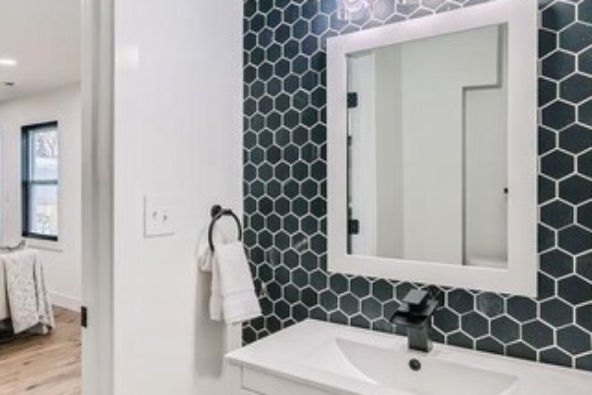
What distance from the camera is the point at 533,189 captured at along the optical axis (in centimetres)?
148

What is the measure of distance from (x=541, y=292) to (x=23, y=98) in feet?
20.0

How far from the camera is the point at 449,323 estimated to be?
62.8 inches

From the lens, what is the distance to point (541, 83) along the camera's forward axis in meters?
1.48

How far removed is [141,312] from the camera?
145 cm

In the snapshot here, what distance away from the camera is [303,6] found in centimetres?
180

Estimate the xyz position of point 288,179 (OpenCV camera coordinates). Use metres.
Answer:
(-0.05, -0.07, 1.85)

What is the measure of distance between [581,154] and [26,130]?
5985mm

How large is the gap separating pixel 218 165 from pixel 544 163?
1.00 m

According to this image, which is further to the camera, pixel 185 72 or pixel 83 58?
pixel 185 72

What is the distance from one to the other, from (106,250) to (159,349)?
39 cm

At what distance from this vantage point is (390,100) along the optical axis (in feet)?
5.58

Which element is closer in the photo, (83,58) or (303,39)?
(83,58)

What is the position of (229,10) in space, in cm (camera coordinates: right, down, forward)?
(-27, -72, 187)

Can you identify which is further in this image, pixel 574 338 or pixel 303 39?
pixel 303 39

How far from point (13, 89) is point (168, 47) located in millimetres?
4763

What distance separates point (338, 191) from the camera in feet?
5.70

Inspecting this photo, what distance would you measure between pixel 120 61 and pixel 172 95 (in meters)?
0.24

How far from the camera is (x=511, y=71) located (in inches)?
58.6

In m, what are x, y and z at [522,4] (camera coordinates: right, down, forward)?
(0.58, -0.52, 1.46)

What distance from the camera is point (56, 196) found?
543cm
